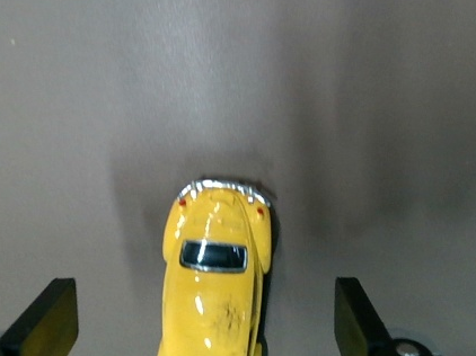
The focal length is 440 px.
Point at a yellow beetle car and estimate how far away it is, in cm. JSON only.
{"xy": [217, 234], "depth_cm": 16.6}
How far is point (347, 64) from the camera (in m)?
0.178
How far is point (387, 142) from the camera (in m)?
0.182
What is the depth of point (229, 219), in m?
0.168
